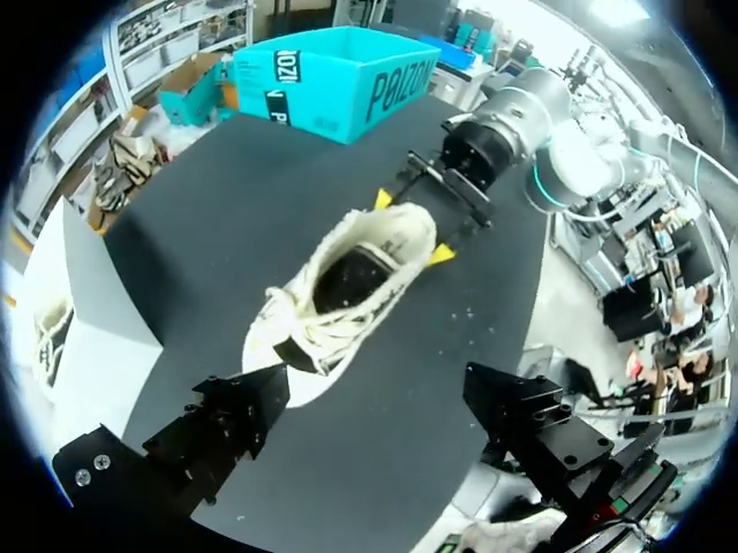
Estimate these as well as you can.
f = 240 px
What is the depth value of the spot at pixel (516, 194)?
It's roughly 43.3 cm from the lens.
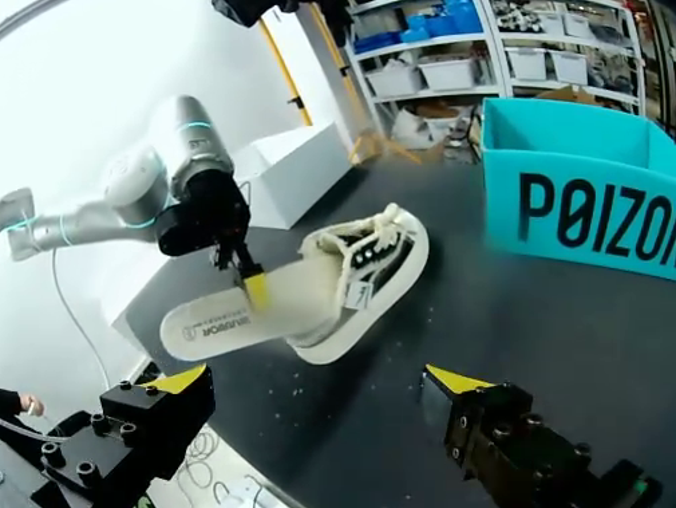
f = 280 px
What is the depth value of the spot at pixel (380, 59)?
It's roughly 219.5 cm from the lens.
